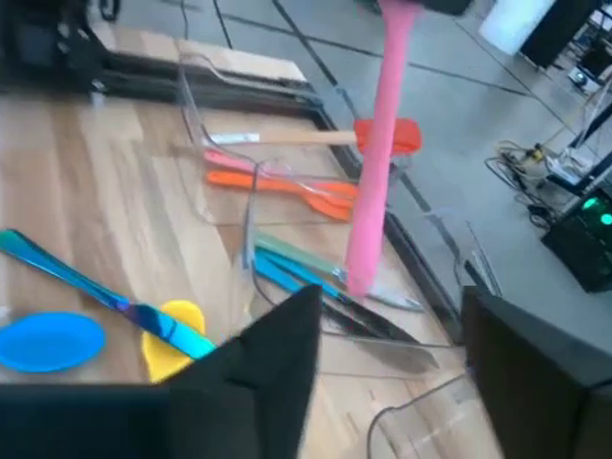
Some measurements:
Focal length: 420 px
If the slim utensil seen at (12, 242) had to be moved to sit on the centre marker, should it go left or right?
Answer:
Right
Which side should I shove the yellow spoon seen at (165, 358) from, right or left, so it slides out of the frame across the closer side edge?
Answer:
Right
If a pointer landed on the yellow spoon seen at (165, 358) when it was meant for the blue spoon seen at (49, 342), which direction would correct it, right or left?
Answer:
Left
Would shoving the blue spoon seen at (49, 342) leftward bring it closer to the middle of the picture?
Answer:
No
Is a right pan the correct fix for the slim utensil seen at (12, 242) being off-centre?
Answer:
No
